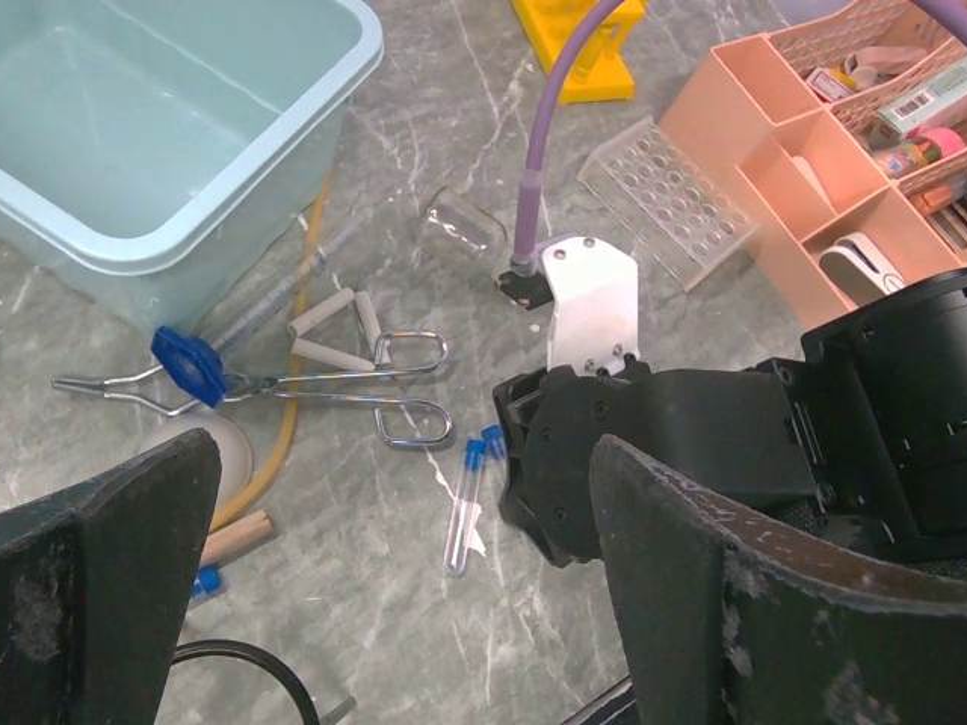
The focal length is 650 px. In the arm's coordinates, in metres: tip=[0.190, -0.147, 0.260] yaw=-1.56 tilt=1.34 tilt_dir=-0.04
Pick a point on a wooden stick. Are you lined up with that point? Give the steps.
Wooden stick: at (240, 535)
Spot straight below the gripper: (316, 583)
Offset right in the picture ≈ -0.045 m
Offset up in the picture ≈ 0.022 m
Picture right, in the arm's axes = (cos(yaw), sin(yaw)) = (cos(-1.56), sin(-1.56)) = (0.011, -1.000)
Picture up, in the arm's axes = (-sin(yaw), cos(yaw)) = (1.000, 0.011)
Move = offset right × picture right + offset up × picture up = -0.045 × (0.011, -1.000) + 0.022 × (1.000, 0.011) = (0.022, 0.045) m
Goal = tip + move = (0.190, -0.147) + (0.022, 0.045) = (0.212, -0.102) m
Distance to move = √(0.022² + 0.045²) = 0.050 m
Lined up (within 0.02 m)? 0.050 ≥ 0.02, so no
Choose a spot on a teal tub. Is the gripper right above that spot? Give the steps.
Teal tub: at (121, 124)
Spot straight below the gripper: (316, 583)
Offset right in the picture ≈ -0.166 m
Offset up in the picture ≈ 0.306 m
Picture right, in the arm's axes = (cos(yaw), sin(yaw)) = (cos(-1.56), sin(-1.56)) = (0.011, -1.000)
Picture up, in the arm's axes = (-sin(yaw), cos(yaw)) = (1.000, 0.011)
Move = offset right × picture right + offset up × picture up = -0.166 × (0.011, -1.000) + 0.306 × (1.000, 0.011) = (0.304, 0.169) m
Goal = tip + move = (0.190, -0.147) + (0.304, 0.169) = (0.494, 0.022) m
Distance to move = √(0.304² + 0.169²) = 0.348 m
Lined up (within 0.02 m)? 0.348 ≥ 0.02, so no
